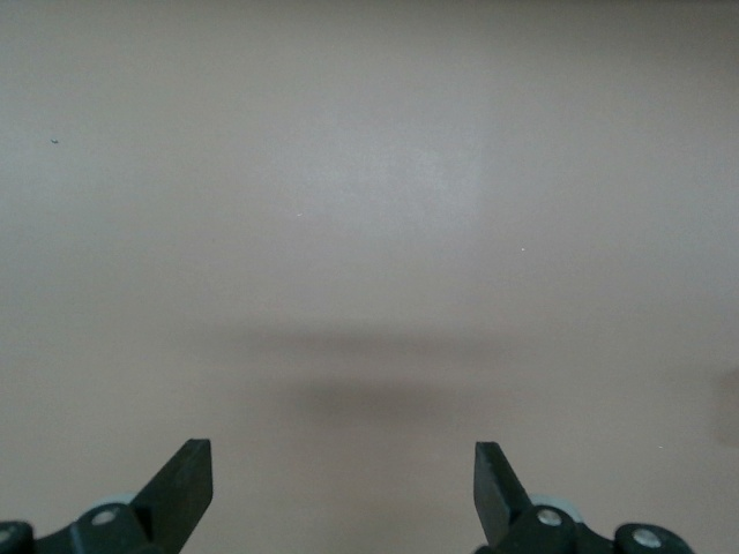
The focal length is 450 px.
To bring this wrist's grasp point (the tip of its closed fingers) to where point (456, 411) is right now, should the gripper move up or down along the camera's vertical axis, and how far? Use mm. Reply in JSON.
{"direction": "down", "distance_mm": 101}

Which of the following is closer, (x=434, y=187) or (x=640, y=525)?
(x=640, y=525)

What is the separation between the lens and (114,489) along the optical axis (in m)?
0.583

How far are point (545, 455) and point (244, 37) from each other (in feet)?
2.072

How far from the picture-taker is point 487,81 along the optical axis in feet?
1.714

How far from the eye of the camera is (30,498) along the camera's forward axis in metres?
0.586

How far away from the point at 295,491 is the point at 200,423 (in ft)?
0.493

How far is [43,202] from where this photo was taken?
54.8 cm

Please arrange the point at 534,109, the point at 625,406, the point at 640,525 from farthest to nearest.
the point at 625,406, the point at 534,109, the point at 640,525

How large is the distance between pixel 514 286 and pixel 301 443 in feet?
1.089

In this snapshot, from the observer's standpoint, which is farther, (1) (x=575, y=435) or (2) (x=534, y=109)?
(1) (x=575, y=435)

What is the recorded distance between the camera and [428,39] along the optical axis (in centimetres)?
51.9

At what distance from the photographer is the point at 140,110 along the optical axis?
53.5cm

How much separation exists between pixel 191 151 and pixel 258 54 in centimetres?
14.0

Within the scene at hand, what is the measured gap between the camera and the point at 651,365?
55.2cm

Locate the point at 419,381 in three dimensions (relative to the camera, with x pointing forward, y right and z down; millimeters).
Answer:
(560, 58, 124)

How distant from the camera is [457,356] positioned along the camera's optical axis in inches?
21.89

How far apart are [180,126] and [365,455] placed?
466 mm

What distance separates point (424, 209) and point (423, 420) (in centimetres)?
26.4

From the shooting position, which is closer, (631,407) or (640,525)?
(640,525)

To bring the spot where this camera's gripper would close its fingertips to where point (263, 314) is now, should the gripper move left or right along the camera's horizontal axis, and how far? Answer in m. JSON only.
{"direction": "left", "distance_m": 0.125}

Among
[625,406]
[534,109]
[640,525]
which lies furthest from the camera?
[625,406]

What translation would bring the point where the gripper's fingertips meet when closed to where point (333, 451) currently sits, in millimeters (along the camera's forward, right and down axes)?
(406, -41, 155)

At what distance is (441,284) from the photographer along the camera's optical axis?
54.8 cm

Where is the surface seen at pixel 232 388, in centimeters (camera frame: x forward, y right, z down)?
(56.6, -17.8, 13.5)

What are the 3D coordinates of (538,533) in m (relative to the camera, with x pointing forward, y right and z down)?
(0.098, 0.037, 0.056)

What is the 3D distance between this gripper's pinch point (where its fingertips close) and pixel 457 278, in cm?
40.5
